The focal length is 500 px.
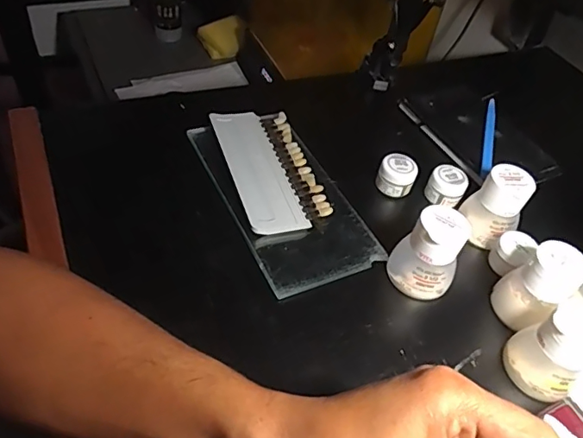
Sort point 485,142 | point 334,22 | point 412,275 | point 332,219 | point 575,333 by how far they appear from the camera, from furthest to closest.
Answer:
point 334,22 > point 485,142 > point 332,219 > point 412,275 > point 575,333

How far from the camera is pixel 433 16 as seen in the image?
75.8cm

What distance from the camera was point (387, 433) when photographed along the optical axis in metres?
0.215

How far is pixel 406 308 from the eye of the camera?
0.395 metres

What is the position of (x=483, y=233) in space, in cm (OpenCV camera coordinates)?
(16.6, 1.3, 43.5)

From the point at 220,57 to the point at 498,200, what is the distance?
0.675 metres

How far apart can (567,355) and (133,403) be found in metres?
0.268

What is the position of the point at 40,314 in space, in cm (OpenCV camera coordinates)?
(-12.9, 4.9, 26.1)

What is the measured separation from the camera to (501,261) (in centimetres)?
41.3

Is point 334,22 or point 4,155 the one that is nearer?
point 334,22

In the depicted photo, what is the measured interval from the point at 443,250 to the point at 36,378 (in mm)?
271

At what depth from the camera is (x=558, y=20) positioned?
0.702 m

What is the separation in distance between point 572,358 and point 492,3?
594mm

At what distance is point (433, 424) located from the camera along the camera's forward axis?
0.216 metres

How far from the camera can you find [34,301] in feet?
0.864

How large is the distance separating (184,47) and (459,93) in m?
0.788

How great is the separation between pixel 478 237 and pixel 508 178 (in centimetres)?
5.7

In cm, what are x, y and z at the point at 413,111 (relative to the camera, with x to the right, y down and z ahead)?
(13.4, -11.8, 55.2)

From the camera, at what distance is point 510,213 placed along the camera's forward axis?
1.368 ft

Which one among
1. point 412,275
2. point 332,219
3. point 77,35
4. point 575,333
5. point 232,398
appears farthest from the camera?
point 77,35

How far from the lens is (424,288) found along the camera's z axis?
0.385 metres

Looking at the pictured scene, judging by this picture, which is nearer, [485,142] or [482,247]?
[482,247]

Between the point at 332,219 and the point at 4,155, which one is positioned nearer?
the point at 332,219
